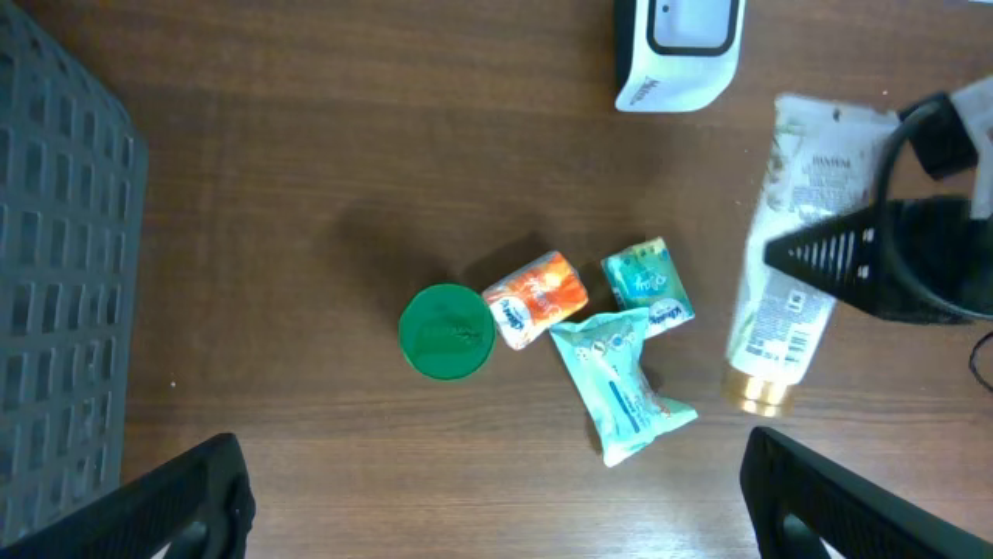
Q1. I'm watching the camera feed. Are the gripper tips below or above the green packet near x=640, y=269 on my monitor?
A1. below

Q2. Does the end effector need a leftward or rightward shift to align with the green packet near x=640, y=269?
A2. right

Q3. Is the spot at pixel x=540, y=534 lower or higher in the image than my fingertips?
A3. lower

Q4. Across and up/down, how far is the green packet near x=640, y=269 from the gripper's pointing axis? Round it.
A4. 0.12 m to the right and 0.10 m down

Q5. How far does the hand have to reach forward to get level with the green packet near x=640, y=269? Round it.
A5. roughly 0.31 m

